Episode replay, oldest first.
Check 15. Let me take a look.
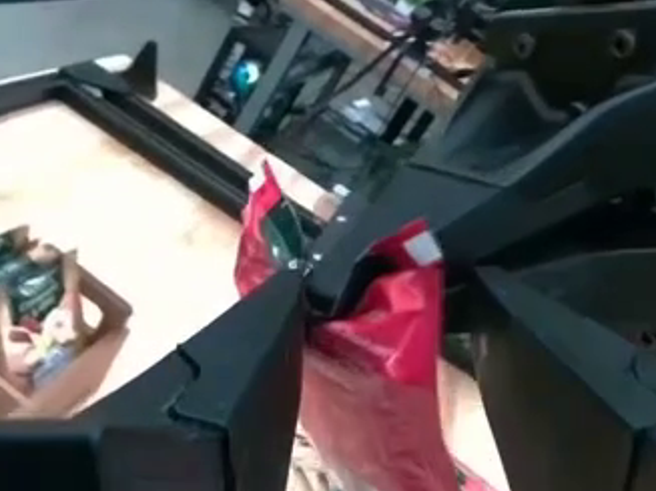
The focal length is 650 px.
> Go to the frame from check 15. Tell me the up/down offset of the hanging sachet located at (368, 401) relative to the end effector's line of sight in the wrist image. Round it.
1 cm down
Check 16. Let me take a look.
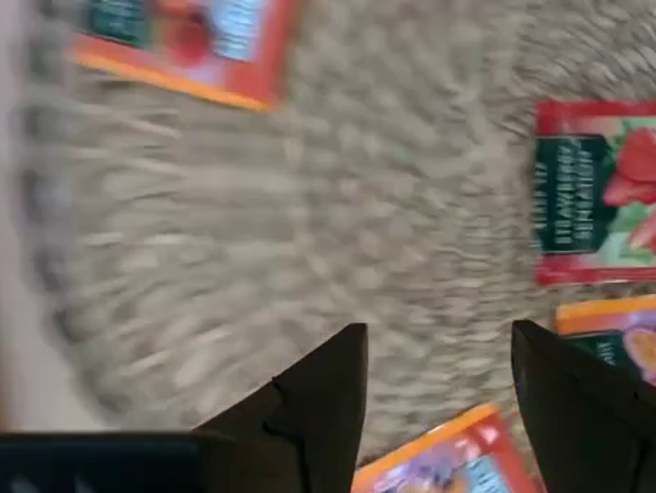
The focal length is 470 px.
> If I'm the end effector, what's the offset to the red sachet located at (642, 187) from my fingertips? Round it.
8 cm right; 2 cm up; 7 cm forward
